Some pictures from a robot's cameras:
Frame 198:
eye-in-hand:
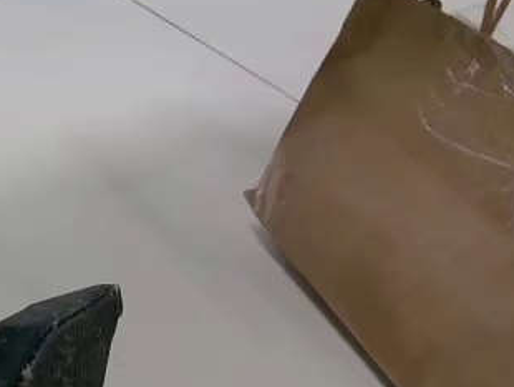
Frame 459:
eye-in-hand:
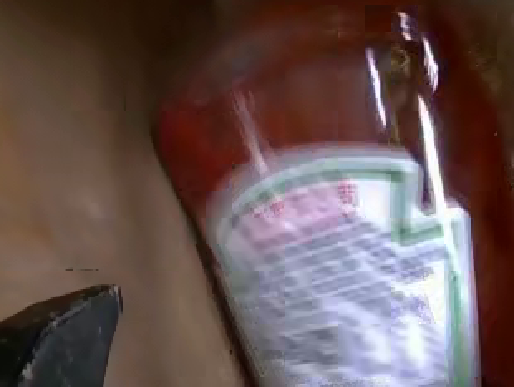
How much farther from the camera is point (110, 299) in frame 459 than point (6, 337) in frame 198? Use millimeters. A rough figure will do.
21 mm
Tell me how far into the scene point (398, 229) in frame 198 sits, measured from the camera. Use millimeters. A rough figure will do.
266 mm
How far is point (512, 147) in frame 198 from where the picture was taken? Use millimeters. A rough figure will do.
234 mm
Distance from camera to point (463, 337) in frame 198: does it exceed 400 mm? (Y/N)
N
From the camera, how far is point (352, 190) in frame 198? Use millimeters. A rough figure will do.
288 mm
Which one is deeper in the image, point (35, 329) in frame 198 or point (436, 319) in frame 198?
point (436, 319) in frame 198
